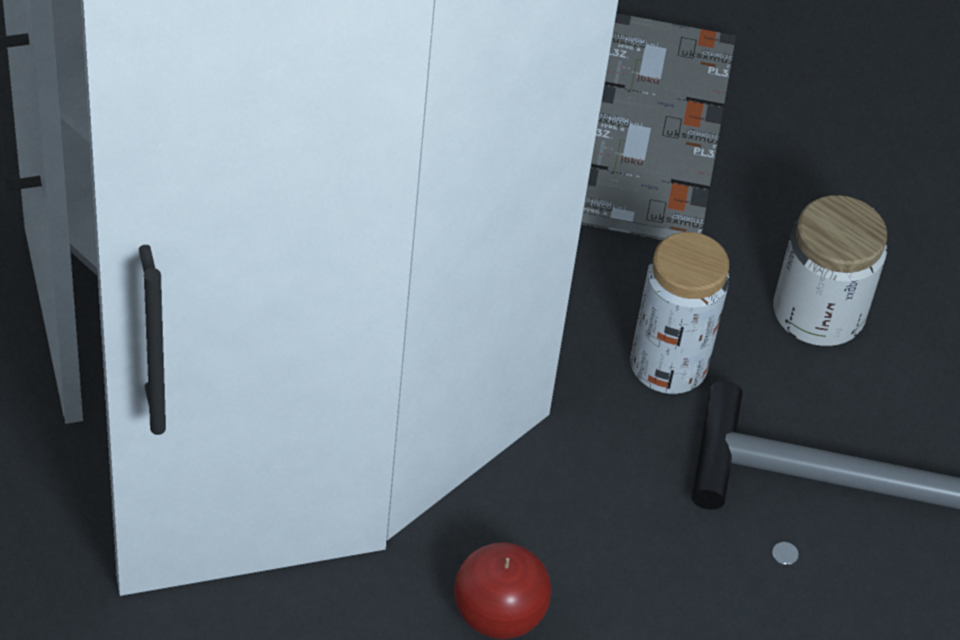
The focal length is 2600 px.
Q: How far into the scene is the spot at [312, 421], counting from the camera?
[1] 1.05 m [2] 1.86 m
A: 2
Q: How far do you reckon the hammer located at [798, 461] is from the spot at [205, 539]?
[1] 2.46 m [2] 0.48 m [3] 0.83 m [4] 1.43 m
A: 2
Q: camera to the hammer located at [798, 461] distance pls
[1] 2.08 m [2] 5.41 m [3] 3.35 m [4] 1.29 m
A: 1
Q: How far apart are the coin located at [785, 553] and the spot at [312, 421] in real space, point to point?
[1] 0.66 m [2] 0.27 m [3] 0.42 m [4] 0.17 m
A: 3
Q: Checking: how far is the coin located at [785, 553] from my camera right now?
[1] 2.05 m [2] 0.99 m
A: 1
